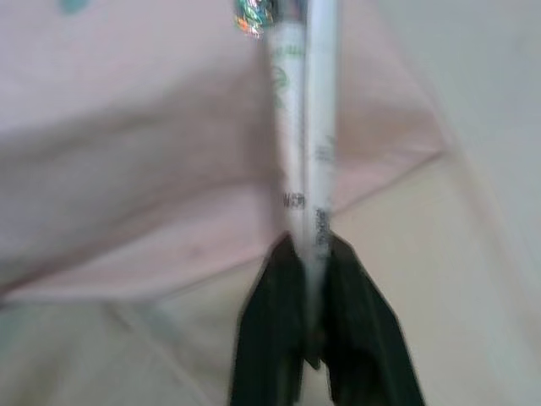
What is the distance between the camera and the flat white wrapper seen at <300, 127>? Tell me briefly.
Depth: 87 mm.

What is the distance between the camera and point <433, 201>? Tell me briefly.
Depth: 224 mm.

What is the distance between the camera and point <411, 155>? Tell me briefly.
Depth: 241 mm.

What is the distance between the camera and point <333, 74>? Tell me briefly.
Depth: 89 mm.

